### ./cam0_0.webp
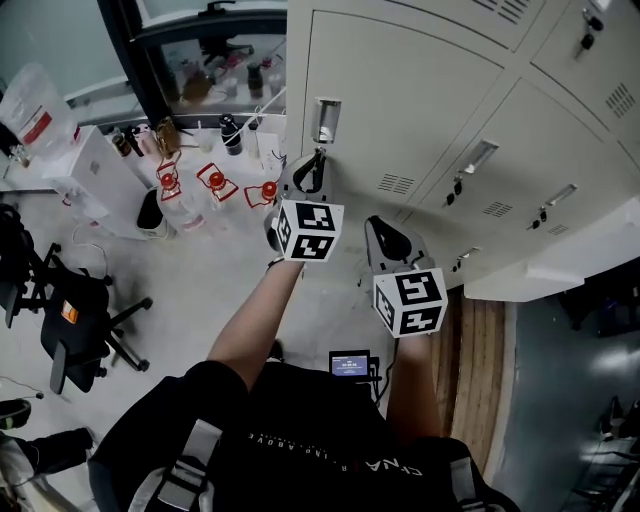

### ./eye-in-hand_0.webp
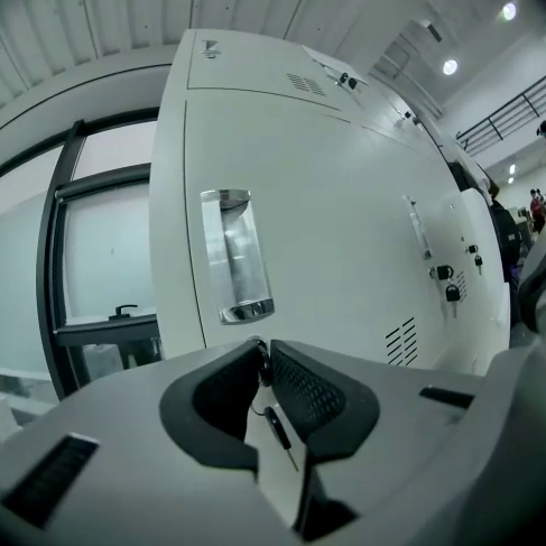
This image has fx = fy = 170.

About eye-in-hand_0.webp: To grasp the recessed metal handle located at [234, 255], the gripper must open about 4 centimeters.
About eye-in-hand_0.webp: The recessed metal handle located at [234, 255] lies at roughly 13 centimeters from the camera.
